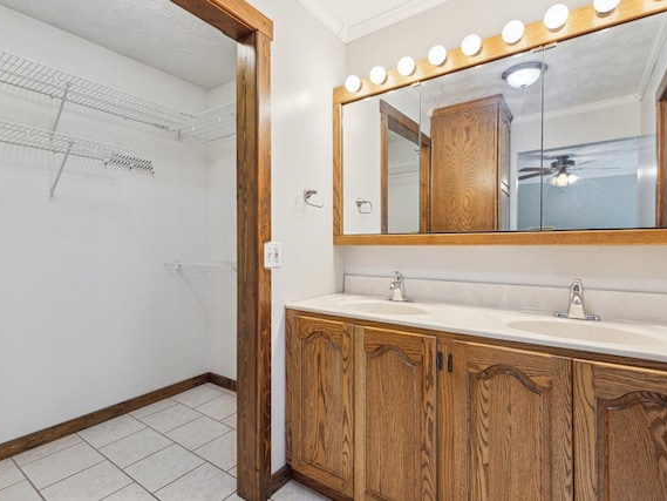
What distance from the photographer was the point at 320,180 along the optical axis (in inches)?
79.8

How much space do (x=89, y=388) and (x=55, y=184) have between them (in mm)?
1312

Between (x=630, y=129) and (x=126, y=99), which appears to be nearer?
(x=630, y=129)

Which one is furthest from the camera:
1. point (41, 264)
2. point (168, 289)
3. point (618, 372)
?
point (168, 289)

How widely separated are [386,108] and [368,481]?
1889mm

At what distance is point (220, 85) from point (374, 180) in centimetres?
169

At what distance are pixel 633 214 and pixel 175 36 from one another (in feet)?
8.55

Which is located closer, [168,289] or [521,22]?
[521,22]

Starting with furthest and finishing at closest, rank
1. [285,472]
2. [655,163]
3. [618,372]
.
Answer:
[285,472] > [655,163] > [618,372]

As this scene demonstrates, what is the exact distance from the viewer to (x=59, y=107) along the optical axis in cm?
213

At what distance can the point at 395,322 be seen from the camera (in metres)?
1.43

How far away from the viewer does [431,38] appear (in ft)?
6.37

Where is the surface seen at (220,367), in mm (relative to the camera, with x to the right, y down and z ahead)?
(-945, 982, 2952)

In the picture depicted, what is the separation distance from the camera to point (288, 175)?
1.80 metres

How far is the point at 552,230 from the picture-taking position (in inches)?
61.7

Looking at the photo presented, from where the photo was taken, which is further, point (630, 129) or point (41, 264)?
point (41, 264)

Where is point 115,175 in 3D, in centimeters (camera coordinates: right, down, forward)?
(-151, -52, 242)

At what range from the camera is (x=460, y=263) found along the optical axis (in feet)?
6.22

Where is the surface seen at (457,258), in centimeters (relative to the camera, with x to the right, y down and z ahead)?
(66, 4, 190)

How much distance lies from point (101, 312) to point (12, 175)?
96 centimetres

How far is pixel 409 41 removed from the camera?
2013 millimetres

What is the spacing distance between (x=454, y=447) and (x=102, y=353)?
2247mm

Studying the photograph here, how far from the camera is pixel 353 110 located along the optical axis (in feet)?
7.00
